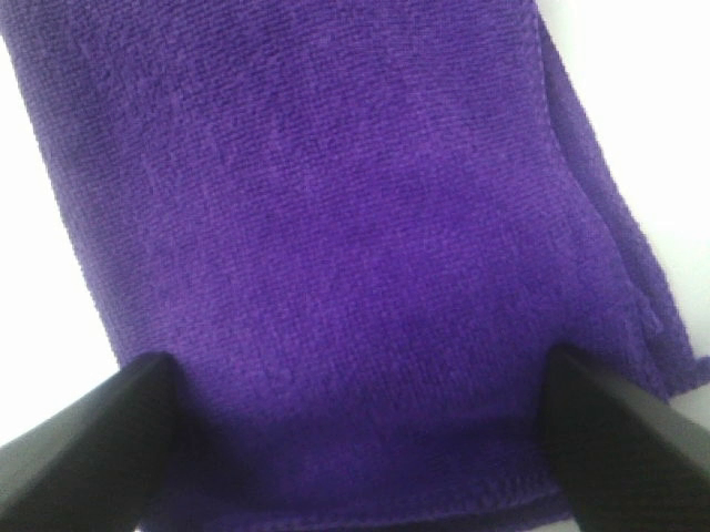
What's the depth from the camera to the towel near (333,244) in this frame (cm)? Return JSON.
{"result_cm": 10.8}

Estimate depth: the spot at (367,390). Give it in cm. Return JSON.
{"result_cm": 10.7}

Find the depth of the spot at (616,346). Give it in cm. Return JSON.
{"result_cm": 11.3}

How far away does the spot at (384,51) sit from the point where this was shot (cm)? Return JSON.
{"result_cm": 10.7}

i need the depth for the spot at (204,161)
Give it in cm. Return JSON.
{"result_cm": 10.7}

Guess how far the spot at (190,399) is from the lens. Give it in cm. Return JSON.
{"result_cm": 11.2}

